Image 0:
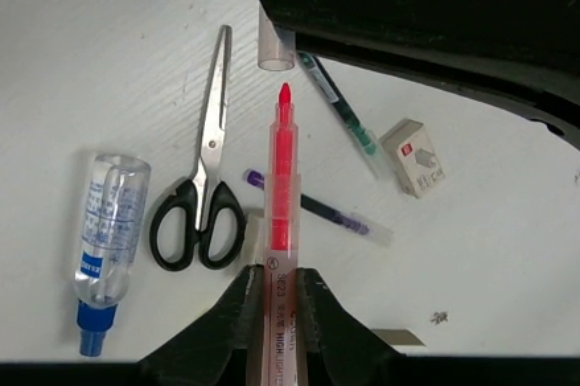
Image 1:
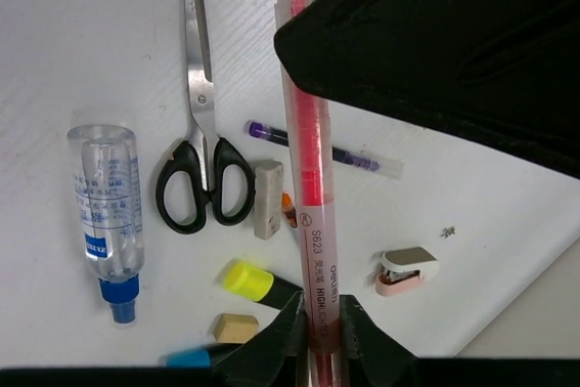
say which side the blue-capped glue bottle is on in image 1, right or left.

left

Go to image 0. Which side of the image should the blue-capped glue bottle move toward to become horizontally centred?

right

